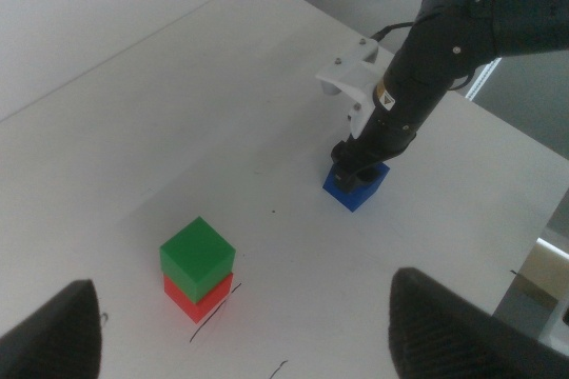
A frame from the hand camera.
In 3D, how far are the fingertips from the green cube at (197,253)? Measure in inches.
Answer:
12.2
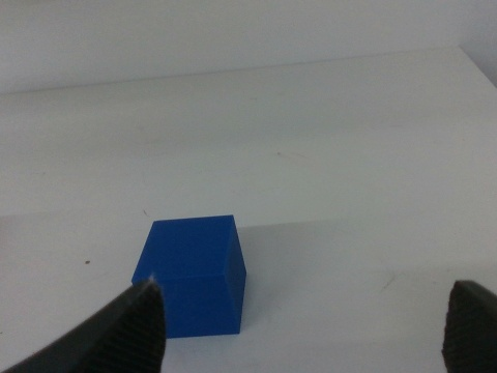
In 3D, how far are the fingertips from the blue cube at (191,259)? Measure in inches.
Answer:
5.9
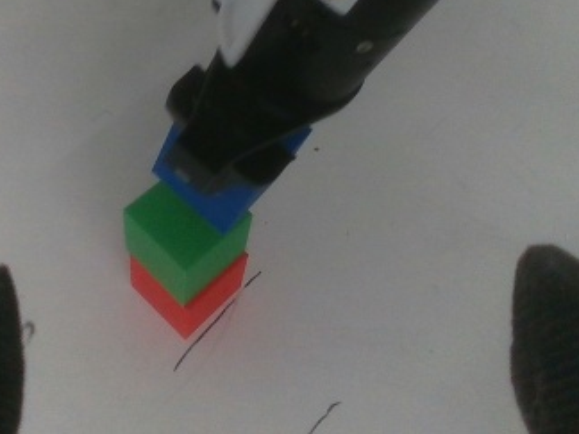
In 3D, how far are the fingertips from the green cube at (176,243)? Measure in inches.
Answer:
11.9
